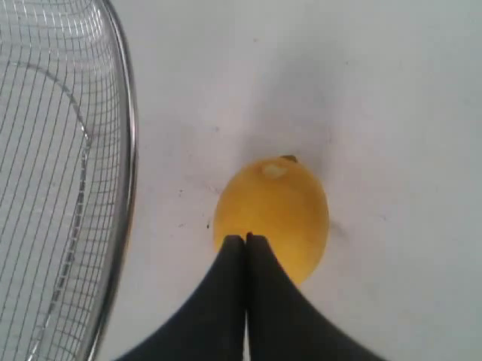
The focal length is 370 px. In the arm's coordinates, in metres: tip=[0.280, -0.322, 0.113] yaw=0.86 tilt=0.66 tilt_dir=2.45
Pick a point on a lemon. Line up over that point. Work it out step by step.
Lemon: at (274, 207)
Spot straight below the gripper: (244, 270)
Offset right in the image ≈ 0.013 m
Offset up in the image ≈ 0.025 m
Image right, in the arm's axes = (cos(yaw), sin(yaw)) = (cos(0.86), sin(0.86)) = (0.652, 0.758)
Image up, in the arm's axes = (-sin(yaw), cos(yaw)) = (-0.758, 0.652)
Move = offset right × image right + offset up × image up = 0.013 × (0.652, 0.758) + 0.025 × (-0.758, 0.652) = (-0.010, 0.026) m
New position = tip + move = (0.280, -0.322) + (-0.010, 0.026) = (0.270, -0.296) m
Length of the move = √((-0.010)² + 0.026²) = 0.028 m
Lined up before the move (within 0.02 m)? 0.028 ≥ 0.02, so no
